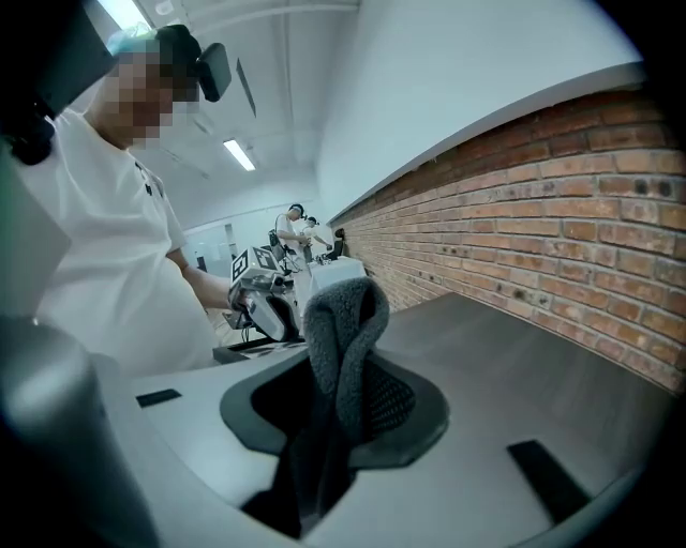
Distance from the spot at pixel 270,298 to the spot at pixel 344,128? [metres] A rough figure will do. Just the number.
1.8
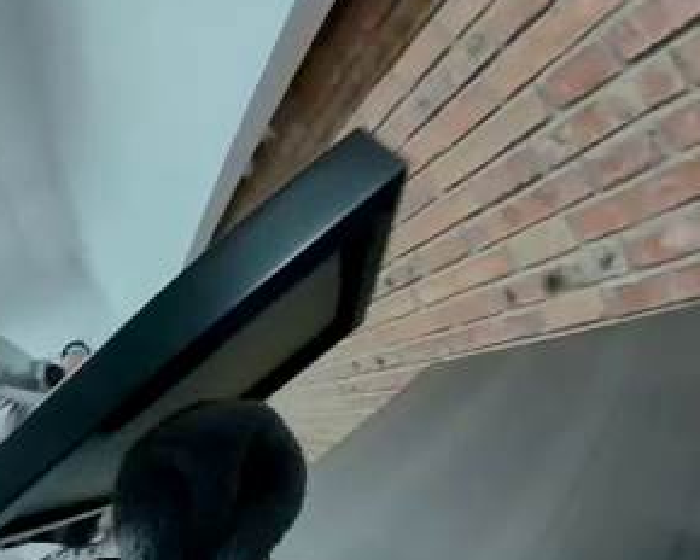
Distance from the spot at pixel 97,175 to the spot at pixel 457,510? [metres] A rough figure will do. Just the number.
2.1
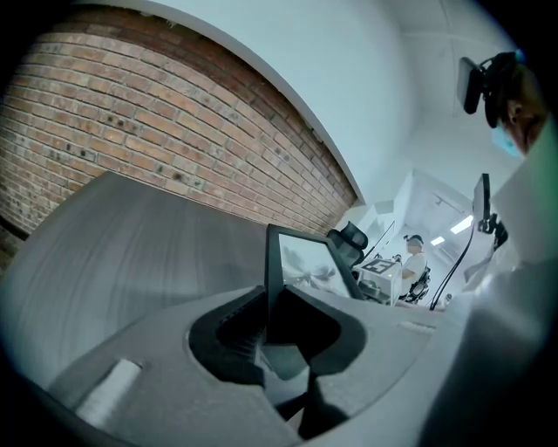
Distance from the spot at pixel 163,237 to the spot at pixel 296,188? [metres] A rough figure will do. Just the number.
0.8
